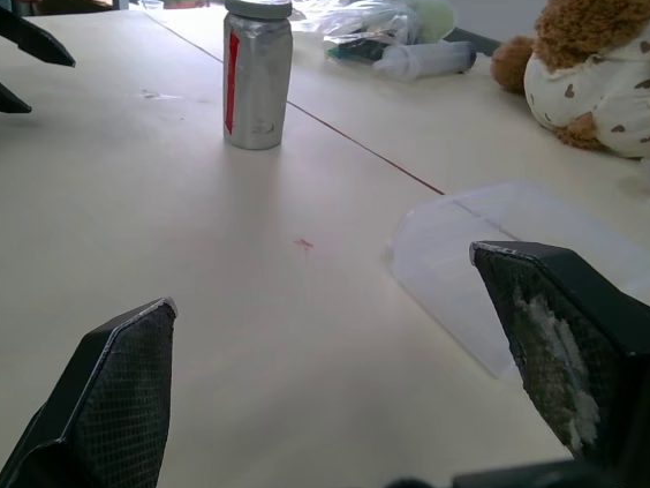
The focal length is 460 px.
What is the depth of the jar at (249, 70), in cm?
33.8
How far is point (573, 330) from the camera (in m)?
0.066
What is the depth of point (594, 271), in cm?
7.2
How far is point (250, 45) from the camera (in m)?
0.313
